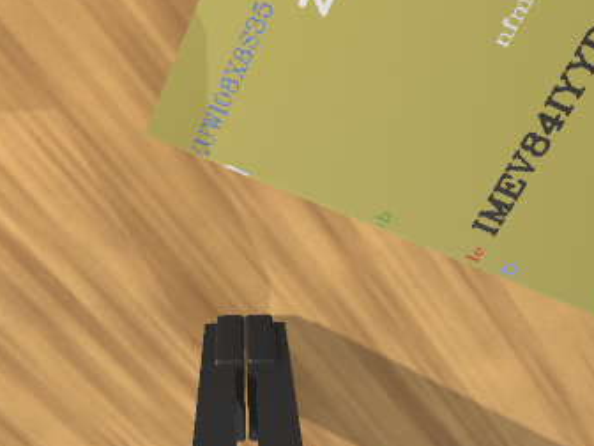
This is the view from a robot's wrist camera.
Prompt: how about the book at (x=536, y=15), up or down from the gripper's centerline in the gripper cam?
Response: up

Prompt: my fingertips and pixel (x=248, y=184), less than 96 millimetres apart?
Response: yes

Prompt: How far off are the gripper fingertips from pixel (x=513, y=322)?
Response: 77 millimetres

